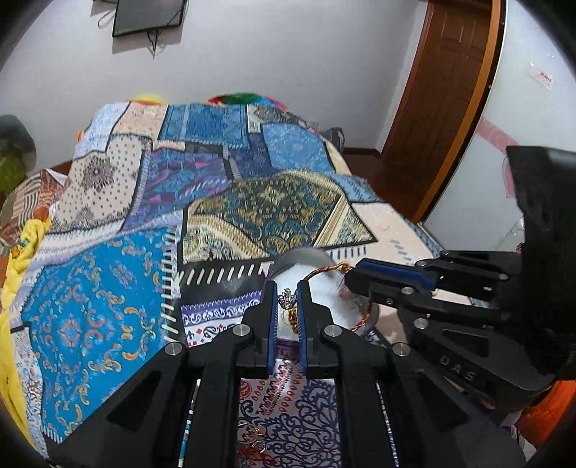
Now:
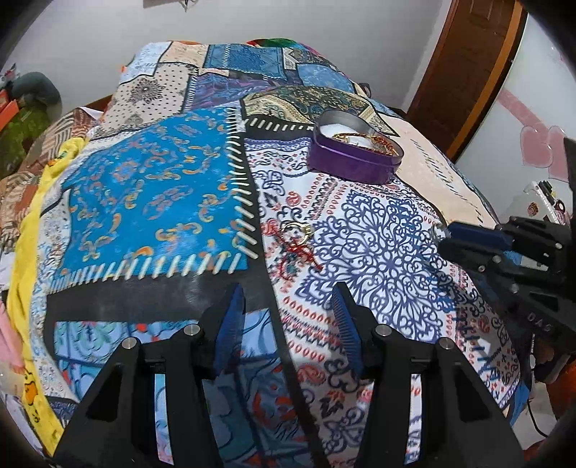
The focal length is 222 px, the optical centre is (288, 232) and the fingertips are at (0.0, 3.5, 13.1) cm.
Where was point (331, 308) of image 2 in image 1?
out of view
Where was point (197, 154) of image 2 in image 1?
[134, 324]
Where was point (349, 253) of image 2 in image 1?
[302, 451]
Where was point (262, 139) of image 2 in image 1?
[203, 301]
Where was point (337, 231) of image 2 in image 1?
[291, 429]
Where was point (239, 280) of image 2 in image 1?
out of view
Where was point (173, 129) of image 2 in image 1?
[109, 273]
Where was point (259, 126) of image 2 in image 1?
[198, 281]
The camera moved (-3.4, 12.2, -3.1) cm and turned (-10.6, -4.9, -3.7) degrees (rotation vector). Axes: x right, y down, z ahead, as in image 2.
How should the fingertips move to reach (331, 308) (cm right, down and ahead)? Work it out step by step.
In image 1: out of view, so can't triangulate
Depth by eye ~ 13.5 cm
Right of the camera ~ 2.7 cm
Down from the camera ~ 4.9 cm
Offset = (right, down, depth) - fingertips = (2.7, 4.9, 13.5) - (0.0, 3.5, 13.1) = (2.7, 1.4, 0.4) cm
Between the fingers? maybe
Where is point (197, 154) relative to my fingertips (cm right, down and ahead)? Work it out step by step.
In image 1: (134, 324)
Lens distortion: too large to triangulate
Depth by eye ~ 19.7 cm
Right of the camera ~ -9.0 cm
Down from the camera ~ -7.6 cm
Offset = (right, down, depth) - fingertips = (-9.0, -7.6, 19.7) - (0.0, 3.5, 13.1) = (-9.0, -11.1, 6.6) cm
Between the fingers? no
